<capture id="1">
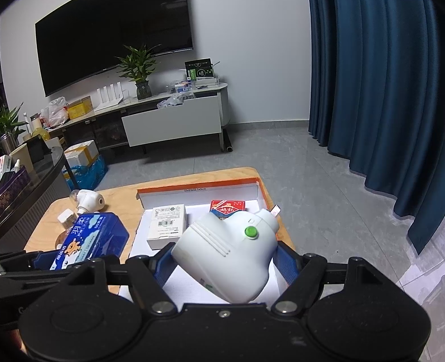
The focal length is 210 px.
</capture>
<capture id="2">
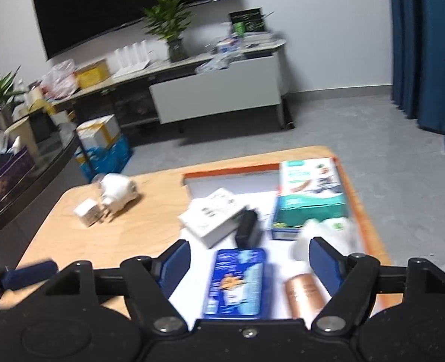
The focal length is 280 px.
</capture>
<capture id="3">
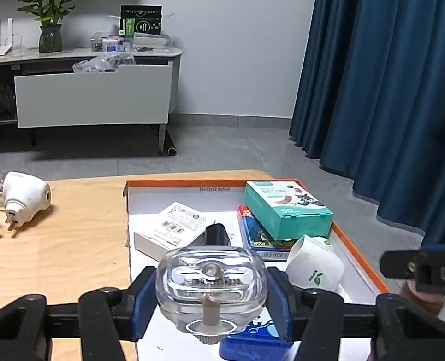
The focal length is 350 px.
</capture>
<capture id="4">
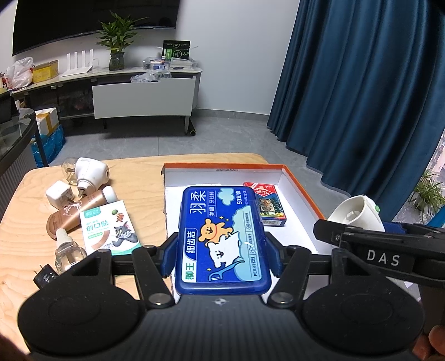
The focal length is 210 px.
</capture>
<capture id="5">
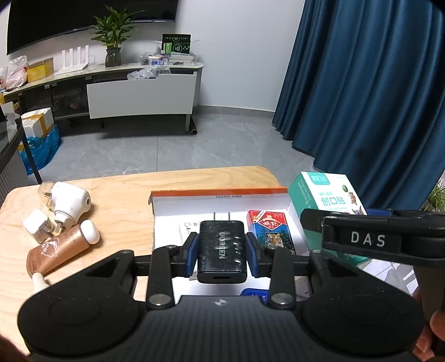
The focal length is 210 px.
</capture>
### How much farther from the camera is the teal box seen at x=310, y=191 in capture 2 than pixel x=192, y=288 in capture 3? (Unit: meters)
0.19

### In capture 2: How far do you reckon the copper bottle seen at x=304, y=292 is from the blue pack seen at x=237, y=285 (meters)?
0.06

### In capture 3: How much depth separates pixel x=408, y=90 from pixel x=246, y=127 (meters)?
0.83

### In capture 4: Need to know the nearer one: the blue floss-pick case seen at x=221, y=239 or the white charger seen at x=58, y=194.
blue floss-pick case

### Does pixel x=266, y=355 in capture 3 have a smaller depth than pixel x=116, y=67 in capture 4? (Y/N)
Y

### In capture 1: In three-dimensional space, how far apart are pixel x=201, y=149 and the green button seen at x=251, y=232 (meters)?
1.44

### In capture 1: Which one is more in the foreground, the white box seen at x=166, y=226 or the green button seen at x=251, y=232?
green button

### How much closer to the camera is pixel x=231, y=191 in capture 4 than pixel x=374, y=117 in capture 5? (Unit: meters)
0.62

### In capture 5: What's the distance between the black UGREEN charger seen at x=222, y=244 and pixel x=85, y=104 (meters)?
1.35

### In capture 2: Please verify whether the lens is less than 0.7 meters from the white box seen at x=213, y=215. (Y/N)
Y

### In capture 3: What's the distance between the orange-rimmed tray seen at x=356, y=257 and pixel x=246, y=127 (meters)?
1.66

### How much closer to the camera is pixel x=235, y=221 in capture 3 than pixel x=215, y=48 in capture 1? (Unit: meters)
0.92

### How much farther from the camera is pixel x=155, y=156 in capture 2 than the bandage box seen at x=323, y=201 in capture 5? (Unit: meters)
1.31

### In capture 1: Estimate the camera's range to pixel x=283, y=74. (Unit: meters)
1.47

